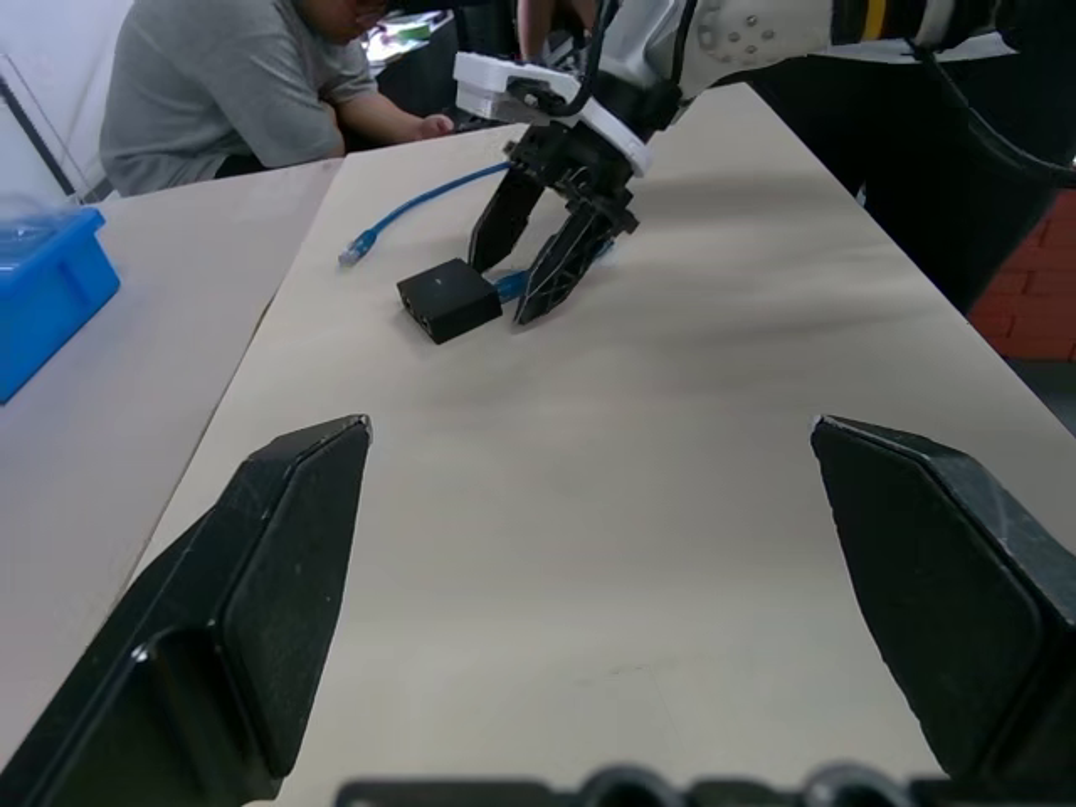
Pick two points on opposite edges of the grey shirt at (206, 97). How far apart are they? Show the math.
Actual span ≈ 40.7 cm
Edges: (108, 97), (350, 97)
Span in pixels = 350 - 108 = 242 px
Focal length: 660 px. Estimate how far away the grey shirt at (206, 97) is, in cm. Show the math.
Distance = focal length * actual span / span in pixels = 660 * 40.7 / 242 = 111.0 cm
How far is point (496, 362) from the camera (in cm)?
35.2
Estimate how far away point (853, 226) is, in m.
0.386
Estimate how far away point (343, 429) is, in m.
0.091
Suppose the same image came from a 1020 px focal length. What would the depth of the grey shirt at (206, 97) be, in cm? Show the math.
Distance = focal length * actual span / span in pixels = 1020 * 40.7 / 242 = 171.5 cm
